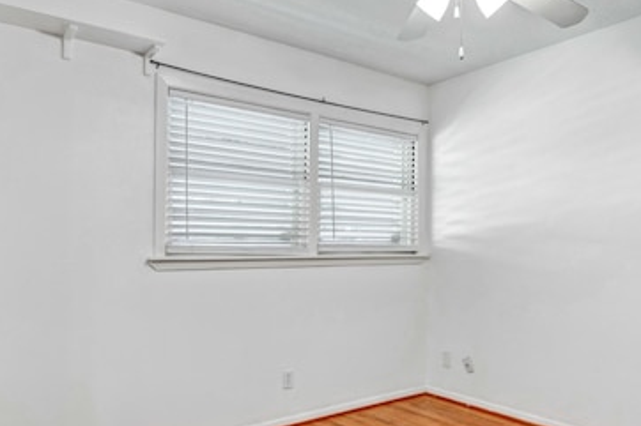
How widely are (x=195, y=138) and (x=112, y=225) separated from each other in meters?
0.69

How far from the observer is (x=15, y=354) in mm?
2896

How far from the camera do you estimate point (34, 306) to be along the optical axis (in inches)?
116

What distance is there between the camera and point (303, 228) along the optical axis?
382cm

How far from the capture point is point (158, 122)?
3314mm

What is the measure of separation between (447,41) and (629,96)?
1.17m

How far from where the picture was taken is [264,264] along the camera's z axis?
143 inches

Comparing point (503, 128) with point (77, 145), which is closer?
point (77, 145)

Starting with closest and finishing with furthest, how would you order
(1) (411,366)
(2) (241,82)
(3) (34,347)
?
(3) (34,347) → (2) (241,82) → (1) (411,366)

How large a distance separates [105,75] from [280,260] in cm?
143

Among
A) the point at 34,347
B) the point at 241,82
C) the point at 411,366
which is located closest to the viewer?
the point at 34,347

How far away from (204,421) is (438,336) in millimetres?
1854

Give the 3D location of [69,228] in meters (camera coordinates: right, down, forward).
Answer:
(-1.24, 0.09, 3.04)

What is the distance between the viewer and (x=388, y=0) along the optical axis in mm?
3030

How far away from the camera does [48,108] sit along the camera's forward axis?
9.94 ft

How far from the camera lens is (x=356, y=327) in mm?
4014

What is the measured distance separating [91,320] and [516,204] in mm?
2652

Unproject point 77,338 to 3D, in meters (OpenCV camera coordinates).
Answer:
(-1.22, 0.65, 3.04)

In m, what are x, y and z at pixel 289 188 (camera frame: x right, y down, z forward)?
(-0.19, -0.16, 3.79)

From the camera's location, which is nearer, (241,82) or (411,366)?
(241,82)

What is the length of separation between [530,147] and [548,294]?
3.23 ft

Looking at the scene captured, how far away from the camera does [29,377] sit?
292 cm

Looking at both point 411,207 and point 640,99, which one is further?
point 411,207
